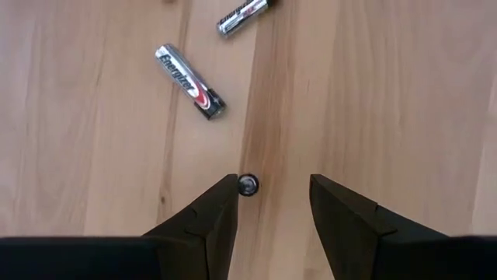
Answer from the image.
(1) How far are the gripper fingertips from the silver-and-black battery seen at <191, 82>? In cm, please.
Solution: About 7.6 cm
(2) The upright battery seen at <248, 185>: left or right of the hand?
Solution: Left
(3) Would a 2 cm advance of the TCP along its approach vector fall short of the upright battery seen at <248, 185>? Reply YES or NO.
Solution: YES
